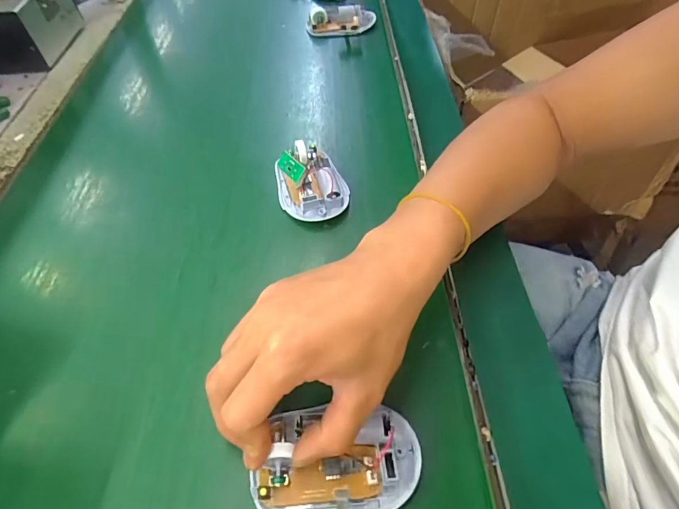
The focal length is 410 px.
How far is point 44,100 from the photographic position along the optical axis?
0.465 meters

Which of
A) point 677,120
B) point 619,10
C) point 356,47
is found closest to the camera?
point 677,120

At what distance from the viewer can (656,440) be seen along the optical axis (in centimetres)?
32.9

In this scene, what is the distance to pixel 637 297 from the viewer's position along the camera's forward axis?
41.8 cm

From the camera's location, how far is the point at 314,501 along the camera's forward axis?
0.234 metres

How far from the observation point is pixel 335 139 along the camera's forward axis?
1.384 ft

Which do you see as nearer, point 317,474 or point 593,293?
point 317,474

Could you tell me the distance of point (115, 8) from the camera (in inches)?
24.36

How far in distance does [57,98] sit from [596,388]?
0.641m

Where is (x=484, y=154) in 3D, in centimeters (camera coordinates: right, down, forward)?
(10.5, -7.4, 30.1)

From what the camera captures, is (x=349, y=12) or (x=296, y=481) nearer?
(x=296, y=481)

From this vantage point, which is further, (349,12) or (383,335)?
(349,12)

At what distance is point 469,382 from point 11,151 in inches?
19.52

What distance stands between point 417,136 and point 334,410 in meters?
0.311

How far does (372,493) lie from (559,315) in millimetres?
281

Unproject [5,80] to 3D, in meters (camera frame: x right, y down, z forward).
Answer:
(-0.443, -0.231, 0.497)

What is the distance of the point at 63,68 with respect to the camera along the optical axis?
1.642 feet

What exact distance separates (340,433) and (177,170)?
760 mm

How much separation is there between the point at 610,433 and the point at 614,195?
1.301ft

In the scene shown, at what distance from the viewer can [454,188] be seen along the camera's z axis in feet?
0.967

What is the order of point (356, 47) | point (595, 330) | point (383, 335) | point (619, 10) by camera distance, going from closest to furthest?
point (383, 335)
point (595, 330)
point (356, 47)
point (619, 10)

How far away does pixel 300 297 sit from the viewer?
0.214 metres

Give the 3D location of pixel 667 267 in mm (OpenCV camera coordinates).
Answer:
(294, 10, 392)
